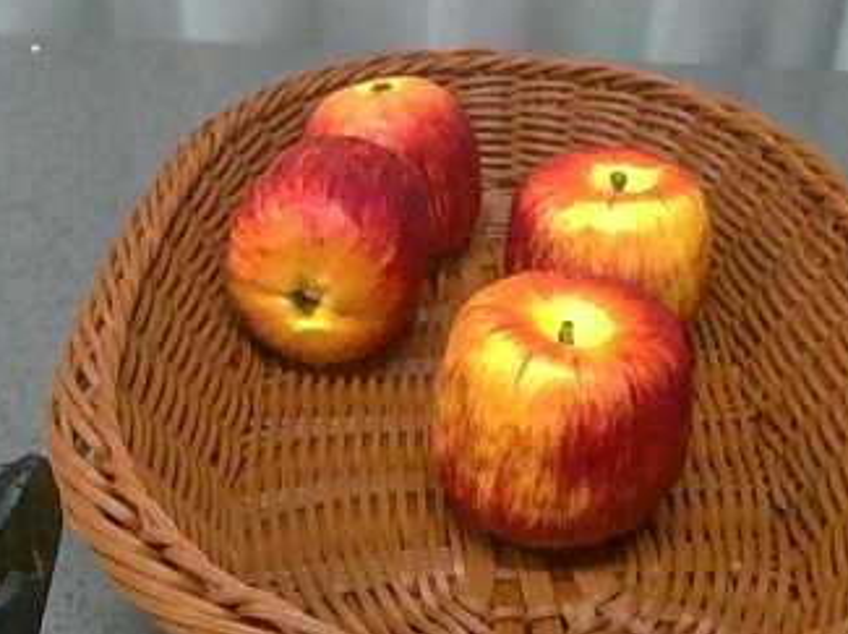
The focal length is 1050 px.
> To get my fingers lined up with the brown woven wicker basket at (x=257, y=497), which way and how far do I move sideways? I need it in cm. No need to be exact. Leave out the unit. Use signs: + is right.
-5
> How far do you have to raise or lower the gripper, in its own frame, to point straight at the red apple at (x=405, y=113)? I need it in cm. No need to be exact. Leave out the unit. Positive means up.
-8
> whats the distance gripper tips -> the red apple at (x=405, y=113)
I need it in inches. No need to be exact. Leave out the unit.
11
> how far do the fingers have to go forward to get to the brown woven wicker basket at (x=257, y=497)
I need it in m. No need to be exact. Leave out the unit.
0.14
